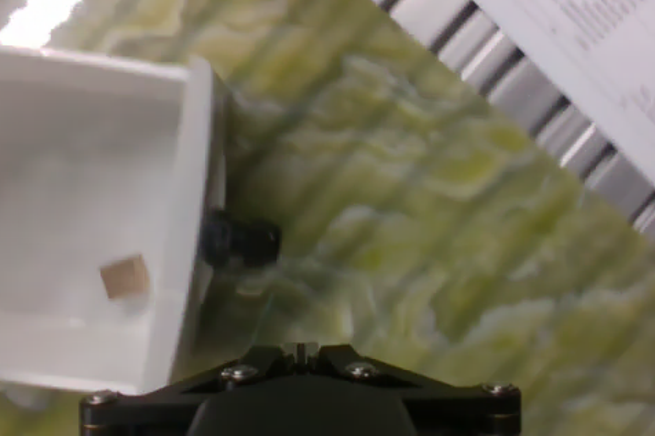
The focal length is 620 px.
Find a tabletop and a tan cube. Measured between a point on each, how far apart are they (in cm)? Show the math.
Tabletop: at (447, 257), depth ≈ 37.3 cm
Tan cube: at (123, 278), depth ≈ 37.1 cm
Difference across the image ≈ 19.5 cm
Depth difference = 37.3 - 37.1 = 0.2 cm
Total distance = √(difference across the image² + depth difference²) = √(19.5² + 0.2²) = 19.5 cm
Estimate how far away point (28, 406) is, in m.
0.374
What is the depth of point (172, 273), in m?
0.286
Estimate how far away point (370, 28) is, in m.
0.375
